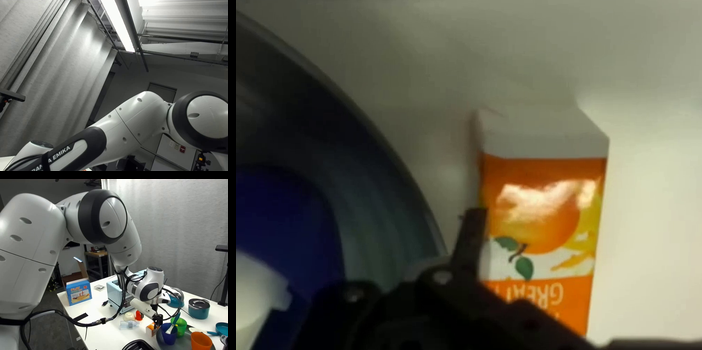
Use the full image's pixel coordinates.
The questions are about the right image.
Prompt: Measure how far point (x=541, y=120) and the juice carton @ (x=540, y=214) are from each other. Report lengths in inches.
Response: 1.3 inches

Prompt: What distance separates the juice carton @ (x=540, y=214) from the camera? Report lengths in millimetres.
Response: 160 millimetres

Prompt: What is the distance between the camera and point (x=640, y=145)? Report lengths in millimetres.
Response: 199 millimetres

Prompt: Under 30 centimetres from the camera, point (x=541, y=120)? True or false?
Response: true

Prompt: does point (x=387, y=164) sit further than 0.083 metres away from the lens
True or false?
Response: true

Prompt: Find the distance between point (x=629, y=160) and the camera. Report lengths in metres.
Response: 0.202 metres

